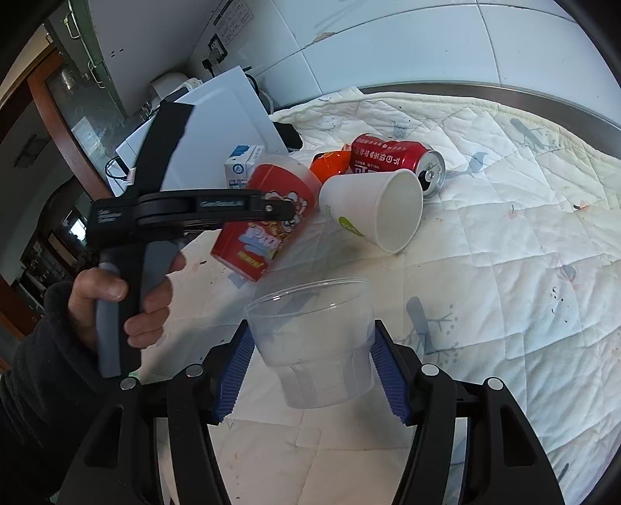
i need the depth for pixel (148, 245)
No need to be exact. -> Around 6in.
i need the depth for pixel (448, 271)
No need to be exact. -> Around 7in.
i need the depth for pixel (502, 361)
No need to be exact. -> Around 4in.
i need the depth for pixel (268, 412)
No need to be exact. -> Around 6in.
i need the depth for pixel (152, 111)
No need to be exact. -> Around 24in.
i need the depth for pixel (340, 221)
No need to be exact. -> Around 9in.
